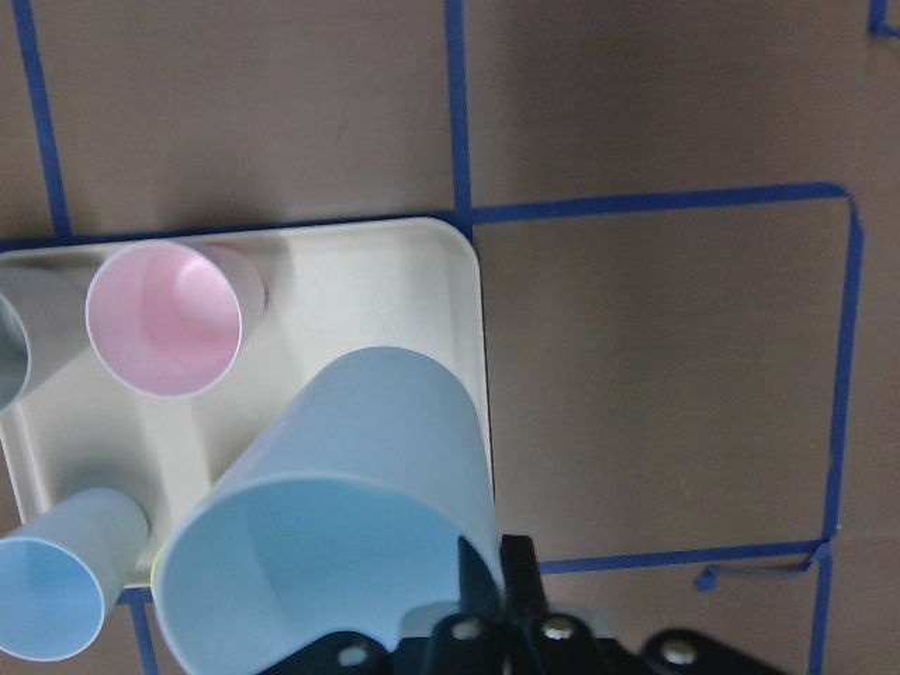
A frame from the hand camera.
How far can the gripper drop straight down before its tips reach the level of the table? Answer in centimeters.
25.7 centimetres
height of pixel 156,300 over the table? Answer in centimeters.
2.8 centimetres
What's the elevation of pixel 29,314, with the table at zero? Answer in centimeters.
7.0 centimetres
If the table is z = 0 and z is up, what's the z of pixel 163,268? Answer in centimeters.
2.4 centimetres
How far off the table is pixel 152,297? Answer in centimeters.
3.2 centimetres
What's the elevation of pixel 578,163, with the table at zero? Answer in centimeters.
0.0 centimetres
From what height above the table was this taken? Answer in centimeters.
39.9 centimetres
